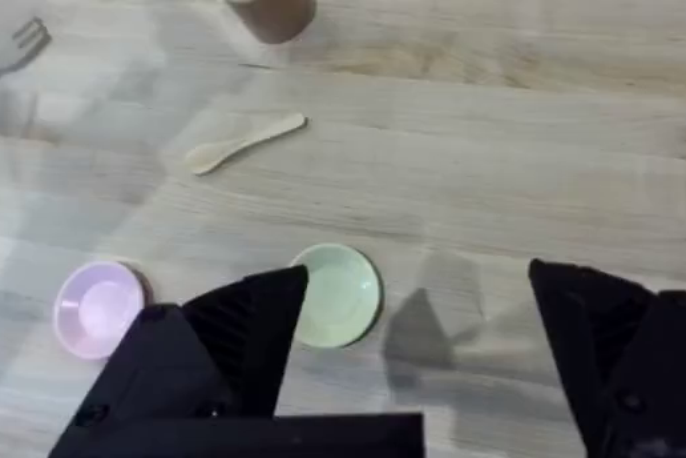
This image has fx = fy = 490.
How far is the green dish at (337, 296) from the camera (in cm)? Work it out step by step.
True span ≈ 7.9 cm
Edges: (334, 243), (342, 347)
Span in pixels = √((342 - 334)² + (347 - 243)²) = 104 px
Distance = focal length × true span / span in pixels = 490 × 7.9 / 104 = 37.2 cm
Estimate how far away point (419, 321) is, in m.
0.369
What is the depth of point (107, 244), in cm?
41.7
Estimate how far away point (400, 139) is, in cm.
39.7
